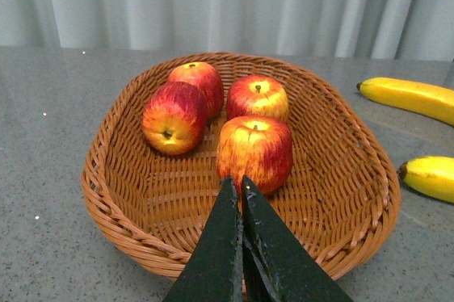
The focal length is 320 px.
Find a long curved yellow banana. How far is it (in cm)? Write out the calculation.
Location: (432, 174)
Endpoints: (429, 156), (429, 195)
Size in pixels = 195 - 156 = 39 px
Physical size ~ 3.7 cm
Depth = focal length * physical size / size in pixels = 320 * 3.7 / 39 = 30.4 cm
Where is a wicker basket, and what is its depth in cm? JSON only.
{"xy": [149, 200], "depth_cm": 28.2}
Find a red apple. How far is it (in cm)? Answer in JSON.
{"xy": [200, 73], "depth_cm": 36.7}
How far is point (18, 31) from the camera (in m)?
0.676
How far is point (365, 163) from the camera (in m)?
0.258
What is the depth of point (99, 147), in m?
0.266
